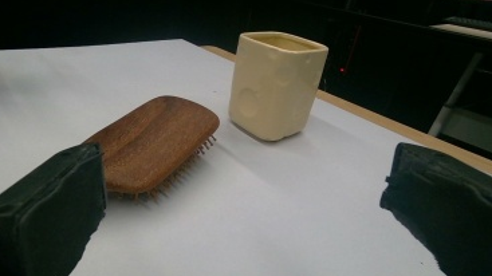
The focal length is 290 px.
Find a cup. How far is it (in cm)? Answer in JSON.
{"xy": [279, 59], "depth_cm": 28.8}
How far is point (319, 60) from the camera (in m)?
0.310
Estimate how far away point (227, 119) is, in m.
0.383
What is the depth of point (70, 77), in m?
0.437
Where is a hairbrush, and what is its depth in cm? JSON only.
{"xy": [153, 142], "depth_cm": 23.5}
